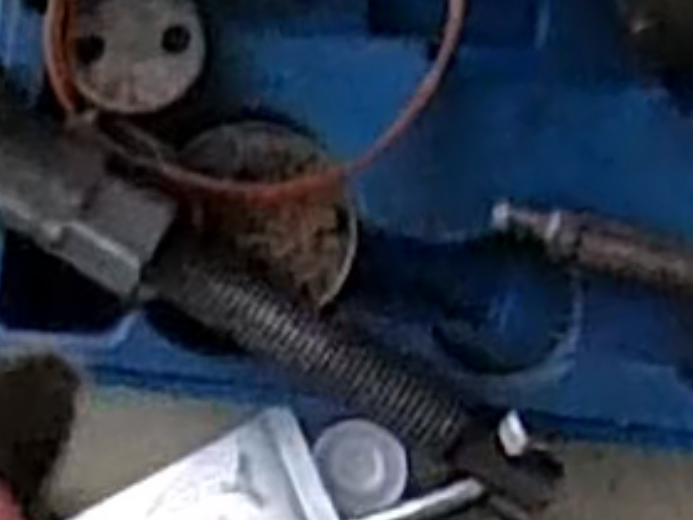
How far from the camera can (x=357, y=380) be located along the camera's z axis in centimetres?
37.4

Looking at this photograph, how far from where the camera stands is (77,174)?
14.21 inches

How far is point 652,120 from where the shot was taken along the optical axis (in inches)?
15.20

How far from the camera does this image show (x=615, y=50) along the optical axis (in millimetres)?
386

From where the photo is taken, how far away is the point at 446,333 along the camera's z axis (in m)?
0.400

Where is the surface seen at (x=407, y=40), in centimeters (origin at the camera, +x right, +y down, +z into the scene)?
(1.3, -4.7, 38.1)

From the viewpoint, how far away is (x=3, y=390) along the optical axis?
26.1 centimetres

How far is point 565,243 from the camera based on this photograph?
37.3 cm

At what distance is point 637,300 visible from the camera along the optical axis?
1.292 feet

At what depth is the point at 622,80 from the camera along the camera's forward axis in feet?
1.268
